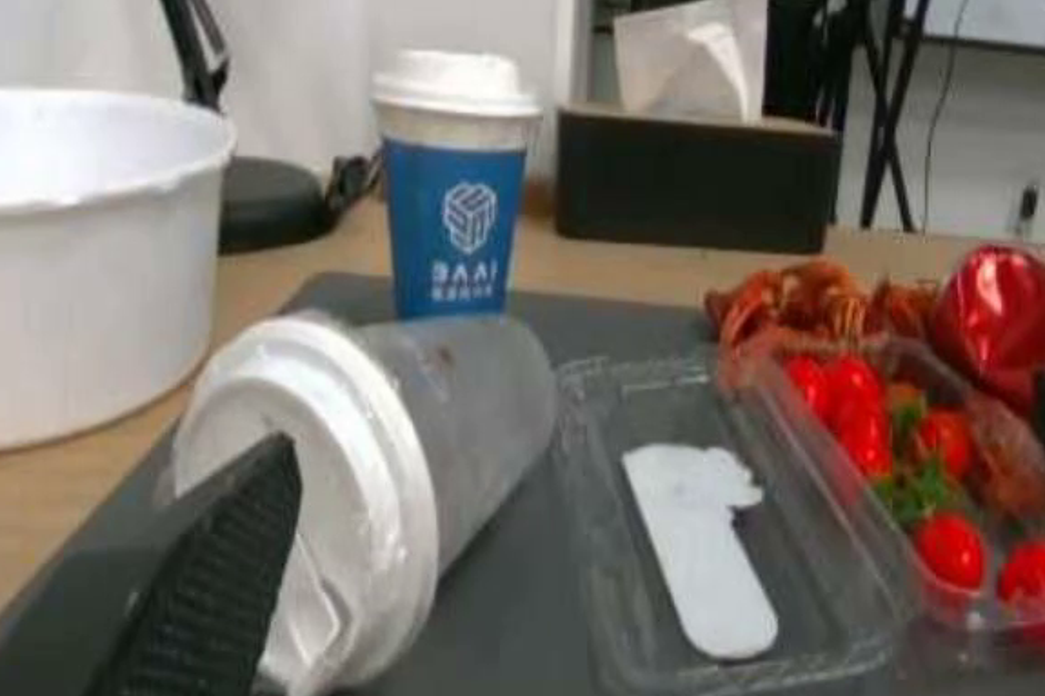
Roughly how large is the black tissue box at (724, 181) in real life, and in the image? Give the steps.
True size ≈ 22.7 cm
Edges: (558, 169), (835, 189)
Size in pixels = sqrt((835 - 558)^2 + (189 - 169)^2) = 278 px
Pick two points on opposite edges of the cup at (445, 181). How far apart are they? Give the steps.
True size ≈ 6.8 cm
Edges: (386, 185), (521, 178)
Size in pixels = sqrt((521 - 386)^2 + (185 - 178)^2) = 135 px
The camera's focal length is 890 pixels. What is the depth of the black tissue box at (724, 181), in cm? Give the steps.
Distance from the camera = focal length * true size / size in pixels = 890 * 22.7 / 278 = 72.7 cm
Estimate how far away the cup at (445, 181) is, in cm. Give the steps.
Distance from the camera = focal length * true size / size in pixels = 890 * 6.8 / 135 = 44.8 cm
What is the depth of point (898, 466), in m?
0.39
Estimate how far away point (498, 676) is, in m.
0.29
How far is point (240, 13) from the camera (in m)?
0.80
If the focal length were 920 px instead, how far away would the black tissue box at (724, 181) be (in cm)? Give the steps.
Distance from the camera = focal length * true size / size in pixels = 920 * 22.7 / 278 = 75.1 cm
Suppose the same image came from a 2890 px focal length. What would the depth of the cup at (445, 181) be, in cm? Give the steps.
Distance from the camera = focal length * true size / size in pixels = 2890 * 6.8 / 135 = 145.6 cm
